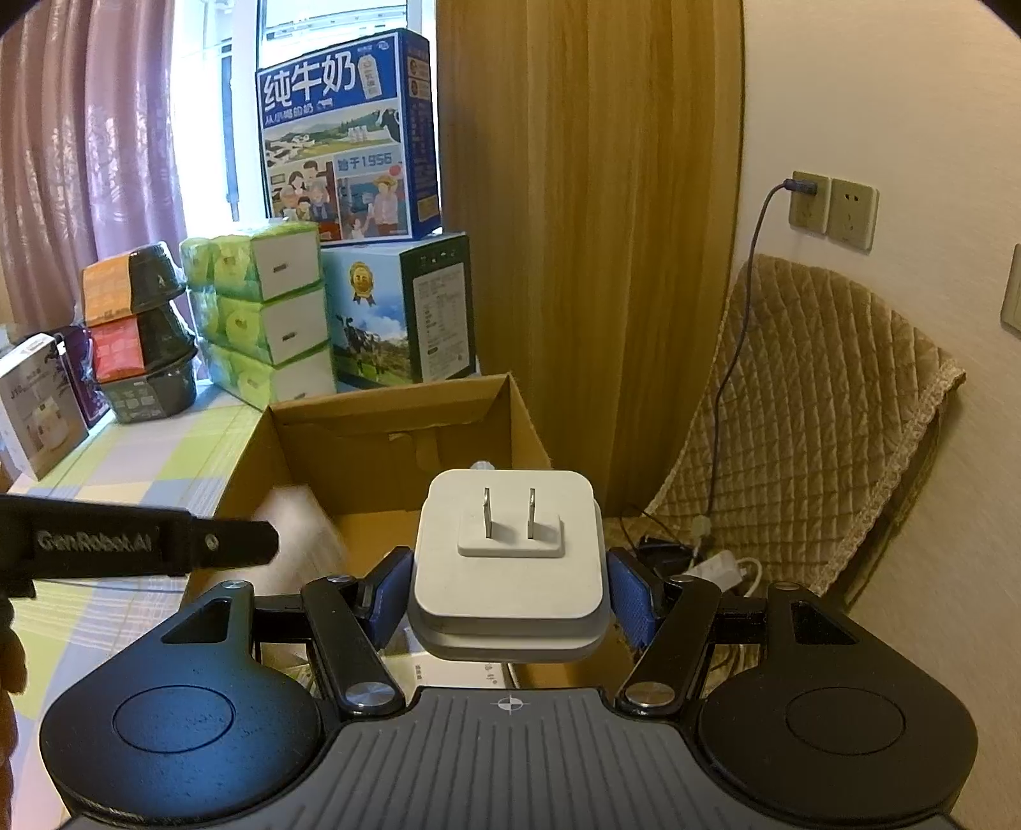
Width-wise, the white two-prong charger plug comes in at 5 centimeters.
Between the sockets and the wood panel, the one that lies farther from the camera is the wood panel.
